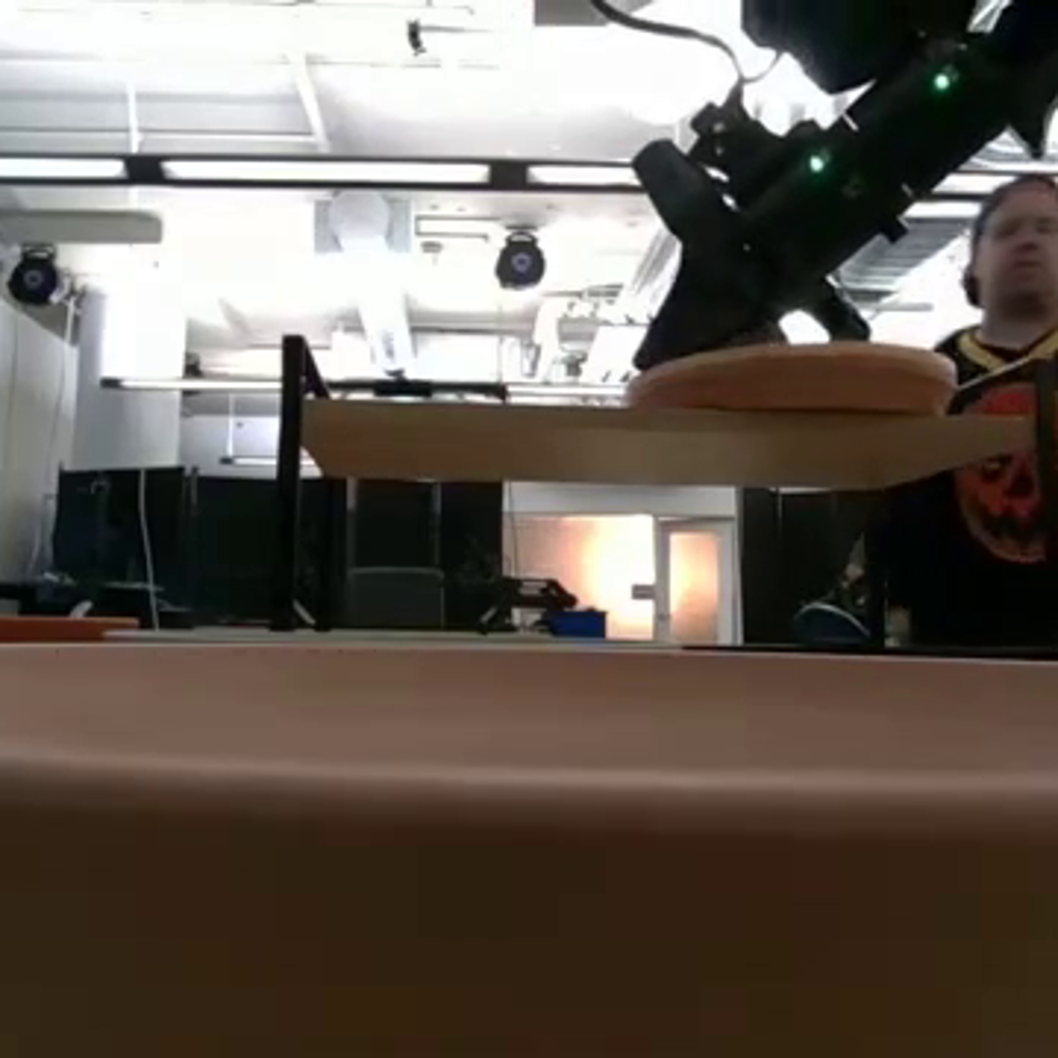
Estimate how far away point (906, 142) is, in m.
0.43
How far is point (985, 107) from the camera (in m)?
0.42
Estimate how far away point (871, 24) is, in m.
0.43
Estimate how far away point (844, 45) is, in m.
0.45
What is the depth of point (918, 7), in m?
0.43
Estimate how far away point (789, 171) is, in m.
0.47
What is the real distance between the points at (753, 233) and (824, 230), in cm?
3.3
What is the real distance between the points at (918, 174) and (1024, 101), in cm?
4.8
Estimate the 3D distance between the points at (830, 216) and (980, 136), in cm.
6.9
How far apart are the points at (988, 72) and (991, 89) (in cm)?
0.8
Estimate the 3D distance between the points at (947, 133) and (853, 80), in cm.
5.8
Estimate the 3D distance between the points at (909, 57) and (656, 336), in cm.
17.2
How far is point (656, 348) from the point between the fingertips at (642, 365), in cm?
1.8
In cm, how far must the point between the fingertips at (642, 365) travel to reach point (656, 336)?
2.1
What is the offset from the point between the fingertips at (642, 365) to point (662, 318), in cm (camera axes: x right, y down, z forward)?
0.8, -2.2, -1.9
